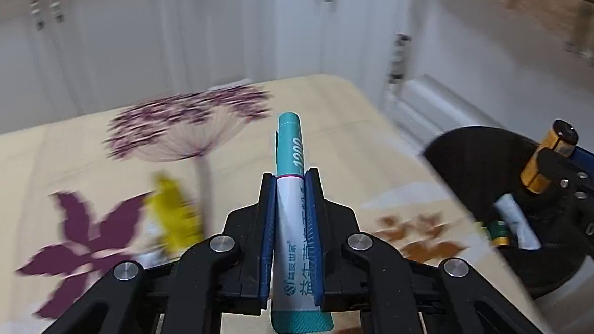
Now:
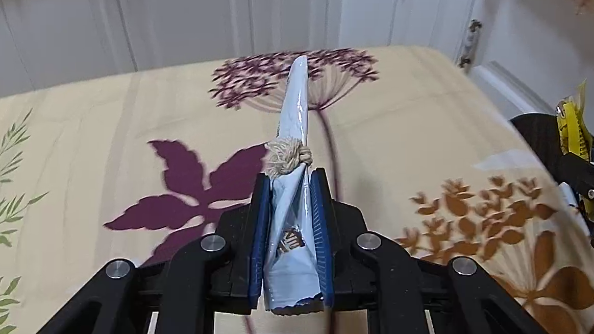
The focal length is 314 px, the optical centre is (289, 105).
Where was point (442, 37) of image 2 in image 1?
[372, 54]
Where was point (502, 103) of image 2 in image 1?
[436, 118]
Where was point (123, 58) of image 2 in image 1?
[63, 102]
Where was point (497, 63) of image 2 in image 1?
[429, 76]
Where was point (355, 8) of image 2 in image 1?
[289, 31]
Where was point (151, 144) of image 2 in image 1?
[53, 196]
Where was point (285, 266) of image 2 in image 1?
moved
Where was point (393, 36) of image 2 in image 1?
[326, 57]
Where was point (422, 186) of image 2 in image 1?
hidden
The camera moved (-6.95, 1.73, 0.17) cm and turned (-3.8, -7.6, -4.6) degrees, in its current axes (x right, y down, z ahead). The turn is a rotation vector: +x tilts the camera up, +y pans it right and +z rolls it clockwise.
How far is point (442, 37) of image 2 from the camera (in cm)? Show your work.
Same point in image 1: (372, 54)
Lens distortion: too large to triangulate
Depth by eye ≈ 70.6 cm
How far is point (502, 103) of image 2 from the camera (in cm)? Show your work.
Same point in image 1: (436, 118)
Lens distortion: too large to triangulate
Depth by eye ≈ 56.8 cm
